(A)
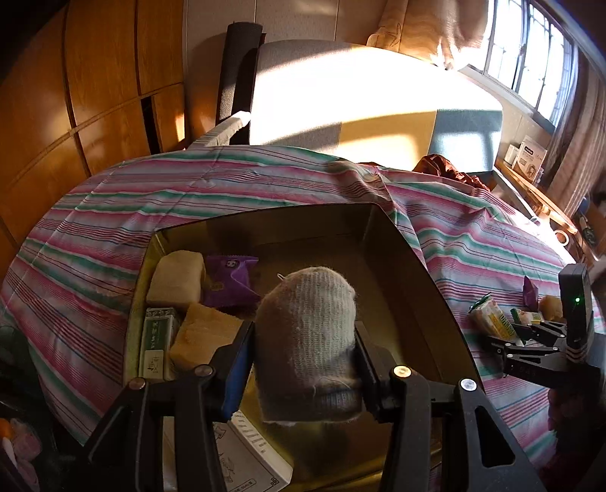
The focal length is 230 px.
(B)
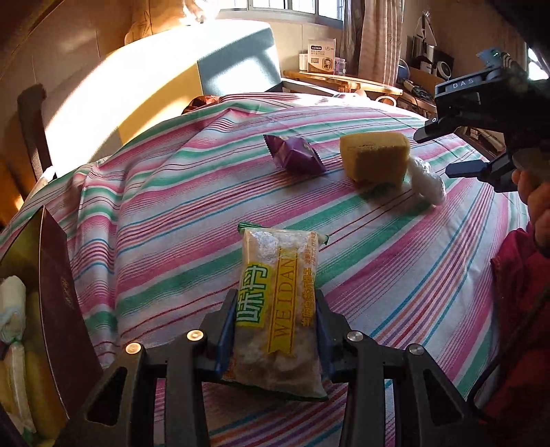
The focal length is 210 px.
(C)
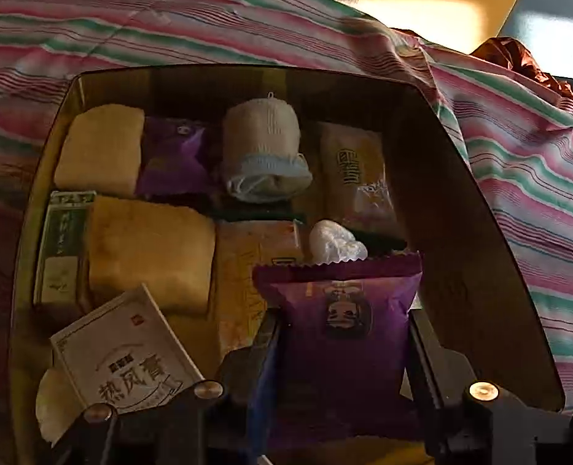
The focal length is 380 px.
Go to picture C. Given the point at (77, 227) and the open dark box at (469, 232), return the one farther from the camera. the open dark box at (469, 232)
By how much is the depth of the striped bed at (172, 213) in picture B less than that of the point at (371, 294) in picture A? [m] 0.072 metres
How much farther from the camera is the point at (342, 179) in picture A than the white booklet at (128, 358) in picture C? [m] 0.269 metres
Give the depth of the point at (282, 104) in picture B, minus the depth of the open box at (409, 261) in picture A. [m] 0.172 metres
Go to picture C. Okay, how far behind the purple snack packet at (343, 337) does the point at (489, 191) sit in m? 0.208 metres
